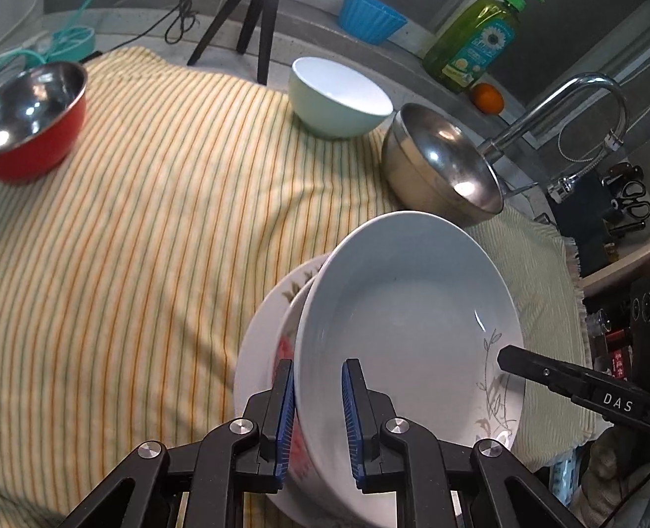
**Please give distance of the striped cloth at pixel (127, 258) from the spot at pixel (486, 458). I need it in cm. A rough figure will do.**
21 cm

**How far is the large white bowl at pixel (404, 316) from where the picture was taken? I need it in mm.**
181 mm

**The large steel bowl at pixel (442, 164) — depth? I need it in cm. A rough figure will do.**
32 cm

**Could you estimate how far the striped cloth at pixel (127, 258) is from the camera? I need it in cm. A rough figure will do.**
17 cm

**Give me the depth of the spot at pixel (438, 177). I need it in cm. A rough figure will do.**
23 cm

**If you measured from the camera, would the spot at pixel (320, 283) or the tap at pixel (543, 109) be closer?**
the spot at pixel (320, 283)

